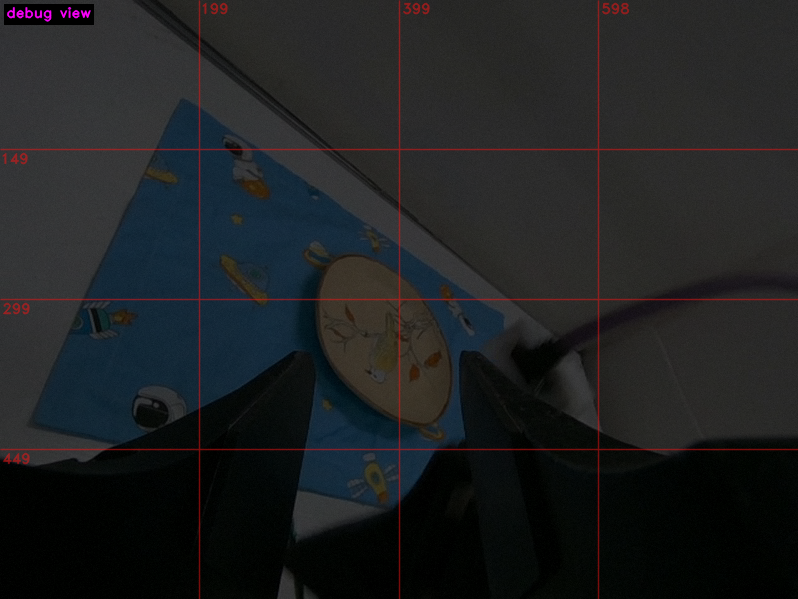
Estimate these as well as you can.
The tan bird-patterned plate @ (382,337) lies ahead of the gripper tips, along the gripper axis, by 227 mm.
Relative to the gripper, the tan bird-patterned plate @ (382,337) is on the left.
